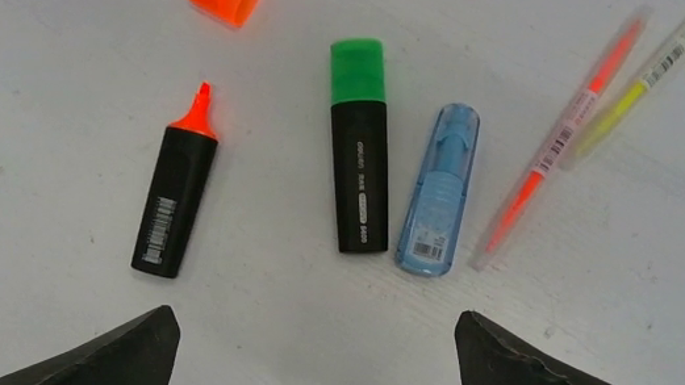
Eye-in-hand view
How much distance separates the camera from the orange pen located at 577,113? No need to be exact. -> 25 cm
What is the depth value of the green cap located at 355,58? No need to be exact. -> 25 cm
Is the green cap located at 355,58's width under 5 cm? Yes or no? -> yes
